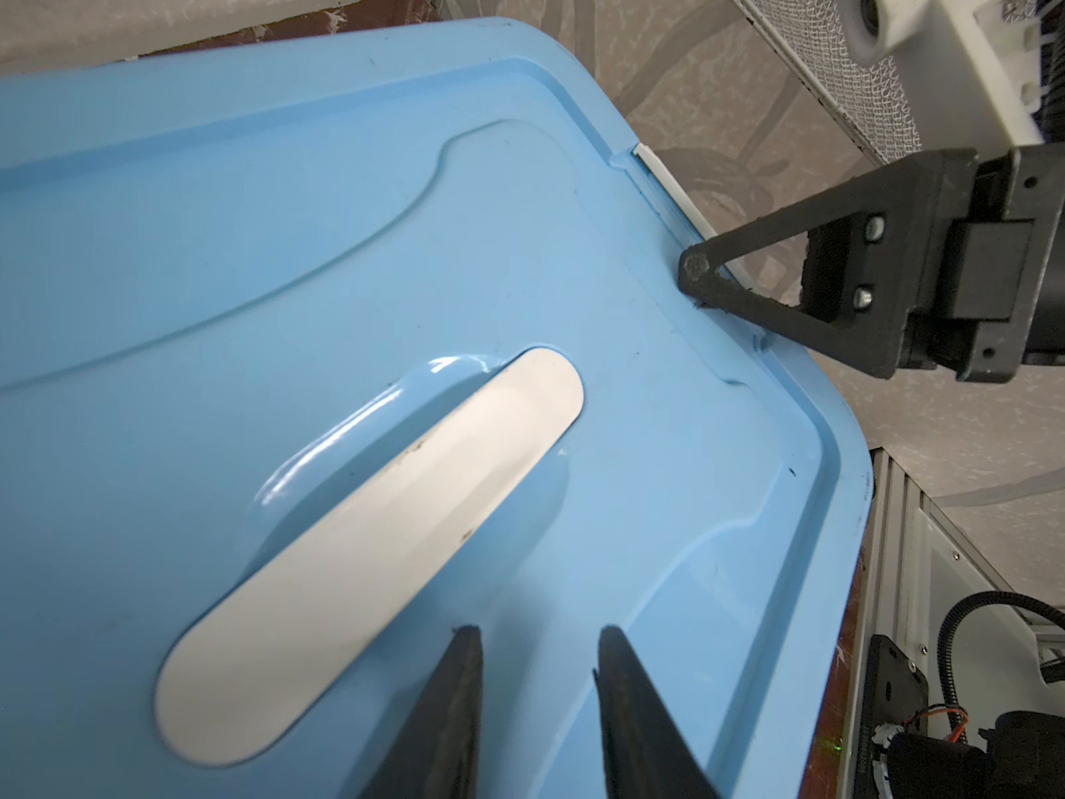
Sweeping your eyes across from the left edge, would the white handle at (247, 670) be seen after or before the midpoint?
Before.
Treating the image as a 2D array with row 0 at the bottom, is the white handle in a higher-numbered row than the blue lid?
No.
